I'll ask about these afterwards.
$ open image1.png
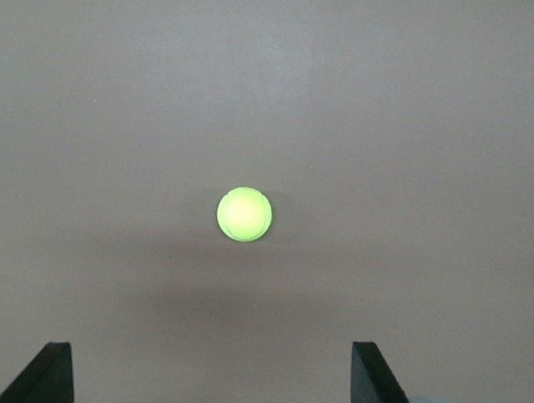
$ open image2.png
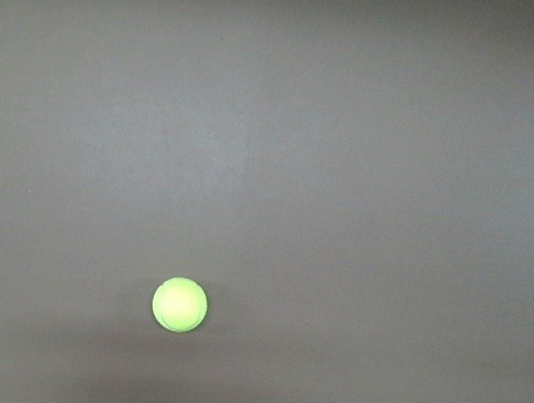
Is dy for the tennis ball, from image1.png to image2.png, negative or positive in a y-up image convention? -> Negative.
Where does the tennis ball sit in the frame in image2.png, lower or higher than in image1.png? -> Lower.
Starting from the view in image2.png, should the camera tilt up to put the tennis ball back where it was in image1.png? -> No.
